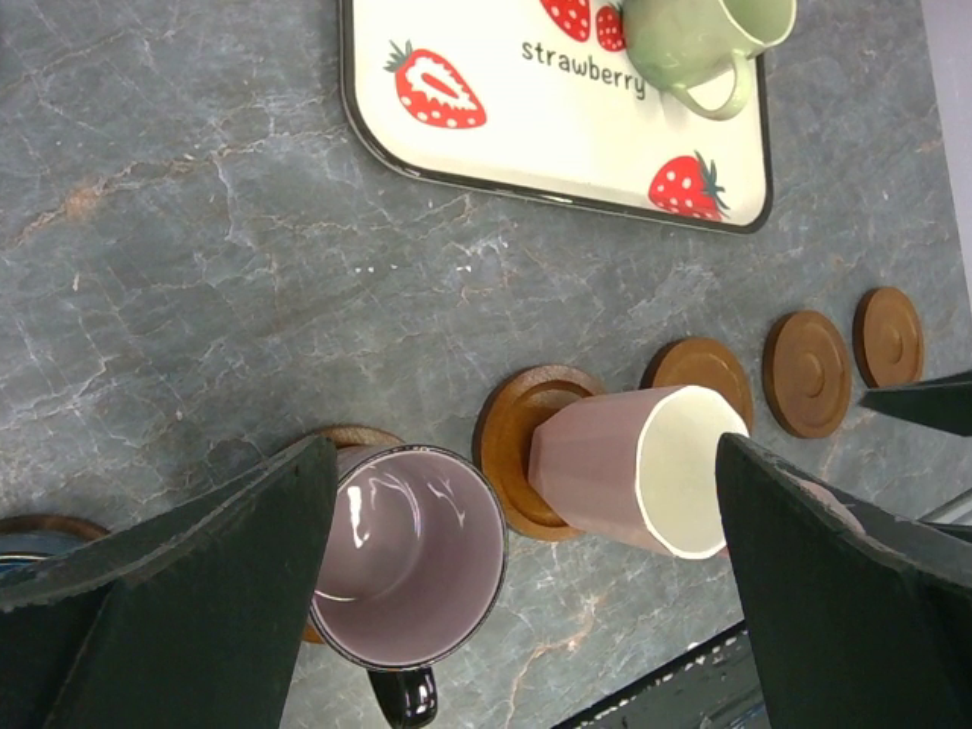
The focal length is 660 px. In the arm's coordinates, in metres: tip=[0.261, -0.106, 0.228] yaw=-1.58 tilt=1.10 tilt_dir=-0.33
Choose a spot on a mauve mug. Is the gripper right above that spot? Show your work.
Mauve mug: pixel (626, 447)
Going straight down, the gripper lands at: (300, 453)
Offset right in the picture ≈ 0.122 m
Offset up in the picture ≈ 0.001 m
Picture right, in the arm's axes = (cos(yaw), sin(yaw)) = (cos(-1.58), sin(-1.58)) = (-0.009, -1.000)
Picture up, in the arm's axes = (-sin(yaw), cos(yaw)) = (1.000, -0.009)
Move = offset right * picture right + offset up * picture up = 0.122 * (-0.009, -1.000) + 0.001 * (1.000, -0.009) = (0.000, -0.122) m
New position = tip + move = (0.261, -0.106) + (0.000, -0.122) = (0.261, -0.228) m
Distance to move = sqrt(0.000^2 + (-0.122)^2) = 0.122 m
Lined up (within 0.02 m)? 0.122 >= 0.02, so no
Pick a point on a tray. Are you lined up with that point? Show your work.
Tray: pixel (482, 113)
Going straight down, the gripper lands at: (300, 453)
Offset right in the picture ≈ 0.099 m
Offset up in the picture ≈ 0.208 m
Picture right, in the arm's axes = (cos(yaw), sin(yaw)) = (cos(-1.58), sin(-1.58)) = (-0.009, -1.000)
Picture up, in the arm's axes = (-sin(yaw), cos(yaw)) = (1.000, -0.009)
Move = offset right * picture right + offset up * picture up = 0.099 * (-0.009, -1.000) + 0.208 * (1.000, -0.009) = (0.207, -0.101) m
New position = tip + move = (0.261, -0.106) + (0.207, -0.101) = (0.468, -0.207) m
Distance to move = sqrt(0.207^2 + (-0.101)^2) = 0.230 m
Lined up (within 0.02 m)? 0.230 >= 0.02, so no
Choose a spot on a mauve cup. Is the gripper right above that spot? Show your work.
Mauve cup: pixel (415, 555)
Going straight down, the gripper lands at: (300, 453)
Offset right in the picture ≈ 0.056 m
Offset up in the picture ≈ -0.053 m
Picture right, in the arm's axes = (cos(yaw), sin(yaw)) = (cos(-1.58), sin(-1.58)) = (-0.009, -1.000)
Picture up, in the arm's axes = (-sin(yaw), cos(yaw)) = (1.000, -0.009)
Move = offset right * picture right + offset up * picture up = 0.056 * (-0.009, -1.000) + (-0.053) * (1.000, -0.009) = (-0.054, -0.056) m
New position = tip + move = (0.261, -0.106) + (-0.054, -0.056) = (0.207, -0.162) m
Distance to move = sqrt((-0.054)^2 + (-0.056)^2) = 0.078 m
Lined up (within 0.02 m)? 0.078 >= 0.02, so no
